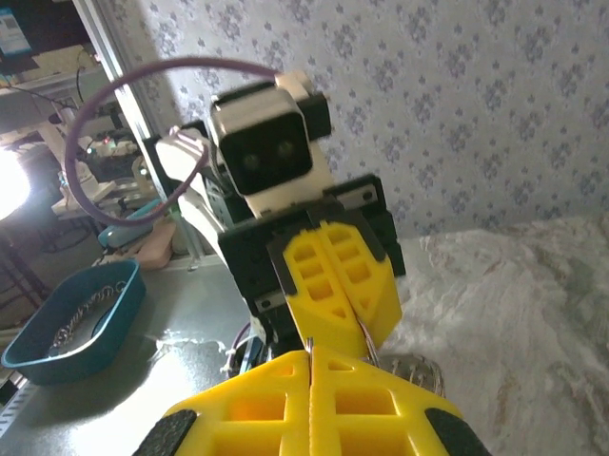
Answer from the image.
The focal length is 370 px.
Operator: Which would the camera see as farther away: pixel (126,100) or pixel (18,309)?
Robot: pixel (18,309)
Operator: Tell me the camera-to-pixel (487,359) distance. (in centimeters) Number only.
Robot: 45
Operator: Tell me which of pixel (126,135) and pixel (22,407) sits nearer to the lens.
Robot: pixel (22,407)
